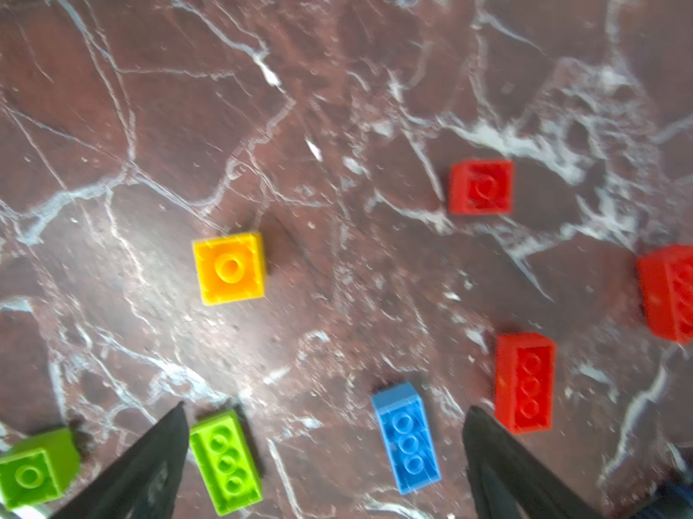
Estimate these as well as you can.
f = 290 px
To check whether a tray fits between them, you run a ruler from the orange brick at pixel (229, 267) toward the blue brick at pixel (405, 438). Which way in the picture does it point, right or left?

right

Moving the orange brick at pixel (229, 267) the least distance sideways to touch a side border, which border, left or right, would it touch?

left

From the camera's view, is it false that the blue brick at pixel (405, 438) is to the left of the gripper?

yes

